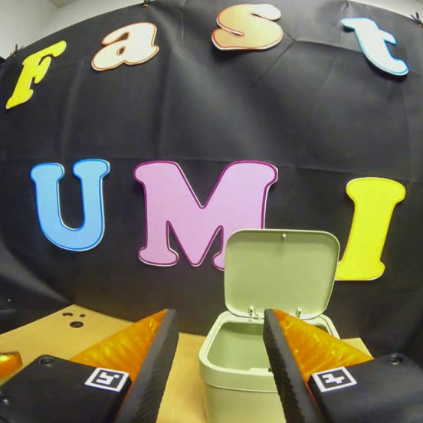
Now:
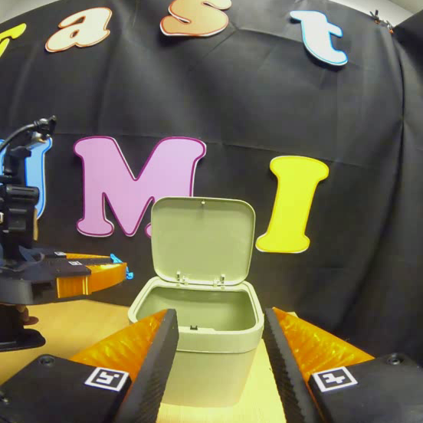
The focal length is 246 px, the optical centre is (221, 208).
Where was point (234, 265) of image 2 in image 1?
[313, 299]
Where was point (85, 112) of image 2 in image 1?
[143, 134]
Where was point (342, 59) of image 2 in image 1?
[403, 68]
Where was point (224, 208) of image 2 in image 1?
[306, 241]
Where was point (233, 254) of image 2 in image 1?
[312, 287]
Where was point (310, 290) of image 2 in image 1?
[379, 315]
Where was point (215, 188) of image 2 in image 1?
[289, 216]
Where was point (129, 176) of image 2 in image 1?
[196, 204]
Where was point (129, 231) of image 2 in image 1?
[194, 260]
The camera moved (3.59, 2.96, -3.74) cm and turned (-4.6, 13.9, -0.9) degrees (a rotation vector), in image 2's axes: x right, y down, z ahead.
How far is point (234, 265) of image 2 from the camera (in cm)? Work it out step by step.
Same point in image 1: (313, 299)
Lens distortion: too large to triangulate
Depth ≈ 46.9 cm
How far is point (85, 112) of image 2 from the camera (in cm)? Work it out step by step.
Same point in image 1: (143, 134)
Lens distortion: too large to triangulate
Depth ≈ 53.3 cm
